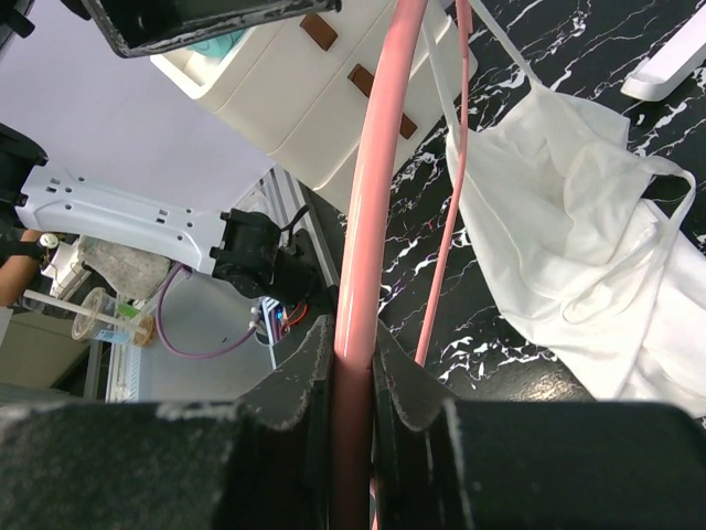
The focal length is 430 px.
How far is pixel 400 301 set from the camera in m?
0.487

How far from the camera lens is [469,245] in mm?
460

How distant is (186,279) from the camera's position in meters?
0.843

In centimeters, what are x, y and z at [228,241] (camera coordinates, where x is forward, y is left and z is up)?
(47.8, 14.2, 3.2)

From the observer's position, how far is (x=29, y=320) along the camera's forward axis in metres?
2.530

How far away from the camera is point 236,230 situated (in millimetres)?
482

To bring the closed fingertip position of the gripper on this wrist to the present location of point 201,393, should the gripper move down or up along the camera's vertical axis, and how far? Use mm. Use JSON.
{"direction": "down", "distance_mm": 169}

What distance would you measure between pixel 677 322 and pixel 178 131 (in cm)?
71.1

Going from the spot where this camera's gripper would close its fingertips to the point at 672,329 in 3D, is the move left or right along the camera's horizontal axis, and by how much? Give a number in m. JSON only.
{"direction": "right", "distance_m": 0.208}

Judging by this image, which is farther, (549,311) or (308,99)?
(308,99)

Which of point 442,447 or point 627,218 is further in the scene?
point 627,218

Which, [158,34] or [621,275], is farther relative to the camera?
[621,275]

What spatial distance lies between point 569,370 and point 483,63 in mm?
409

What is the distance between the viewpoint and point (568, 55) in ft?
1.564

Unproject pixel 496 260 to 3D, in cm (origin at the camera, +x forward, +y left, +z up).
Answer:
(36.4, -11.8, 0.8)

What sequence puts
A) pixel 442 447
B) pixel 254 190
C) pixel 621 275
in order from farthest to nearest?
pixel 254 190 > pixel 621 275 > pixel 442 447

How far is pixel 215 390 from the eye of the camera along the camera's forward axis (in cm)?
63.7

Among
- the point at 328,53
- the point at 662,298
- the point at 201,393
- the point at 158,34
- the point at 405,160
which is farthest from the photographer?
the point at 201,393

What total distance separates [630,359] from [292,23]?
0.420 m

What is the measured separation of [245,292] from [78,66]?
0.416 meters

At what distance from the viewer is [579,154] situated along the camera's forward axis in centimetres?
36.3

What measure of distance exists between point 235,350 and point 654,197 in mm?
549

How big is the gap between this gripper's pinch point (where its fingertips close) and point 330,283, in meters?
0.424

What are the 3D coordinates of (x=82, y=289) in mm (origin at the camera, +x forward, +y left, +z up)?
(1257, 809, -59)

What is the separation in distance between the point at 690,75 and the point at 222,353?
0.651 m

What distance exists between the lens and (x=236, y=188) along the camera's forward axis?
0.815m

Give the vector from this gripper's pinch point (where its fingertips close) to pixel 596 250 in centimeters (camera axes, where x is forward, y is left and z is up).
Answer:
(19.6, -19.4, 3.5)
